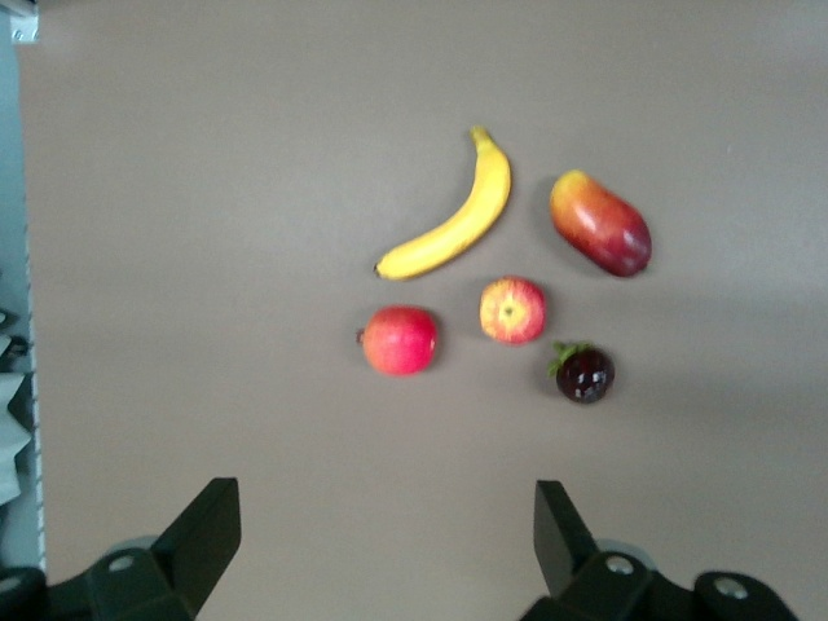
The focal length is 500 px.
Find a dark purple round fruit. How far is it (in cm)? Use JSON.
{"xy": [582, 369], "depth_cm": 50.1}
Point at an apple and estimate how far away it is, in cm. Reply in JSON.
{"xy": [512, 303], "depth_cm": 49.4}
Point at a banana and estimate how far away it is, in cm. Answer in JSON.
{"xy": [415, 258], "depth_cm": 53.6}
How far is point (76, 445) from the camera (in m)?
0.69
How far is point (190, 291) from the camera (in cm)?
62.8
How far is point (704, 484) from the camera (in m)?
0.54
